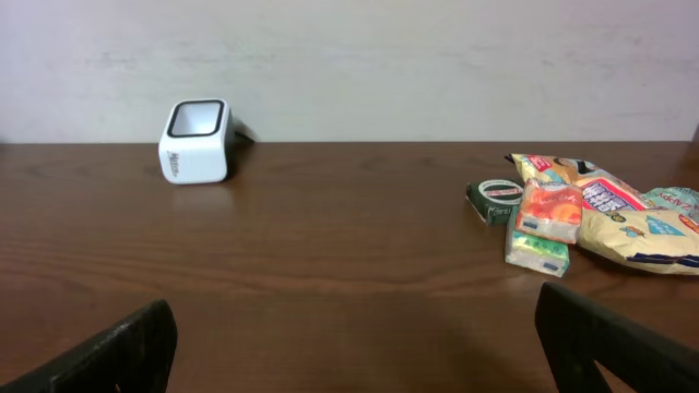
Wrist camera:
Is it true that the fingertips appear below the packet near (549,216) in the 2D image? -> yes
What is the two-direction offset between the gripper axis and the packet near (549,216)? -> right by 0.188 m; down by 0.083 m
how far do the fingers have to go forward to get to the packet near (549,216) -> 0.219 m
